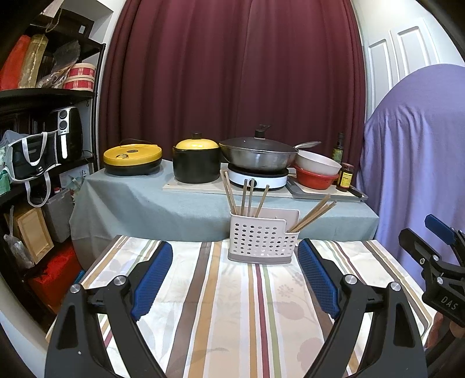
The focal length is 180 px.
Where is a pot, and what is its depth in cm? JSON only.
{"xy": [196, 156], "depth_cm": 66.8}
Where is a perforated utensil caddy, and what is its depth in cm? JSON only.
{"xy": [257, 240], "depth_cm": 44.9}
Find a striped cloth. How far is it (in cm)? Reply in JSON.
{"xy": [220, 317], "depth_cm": 30.2}
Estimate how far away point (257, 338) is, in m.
0.256
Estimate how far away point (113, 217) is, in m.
0.628
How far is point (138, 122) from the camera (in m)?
0.961
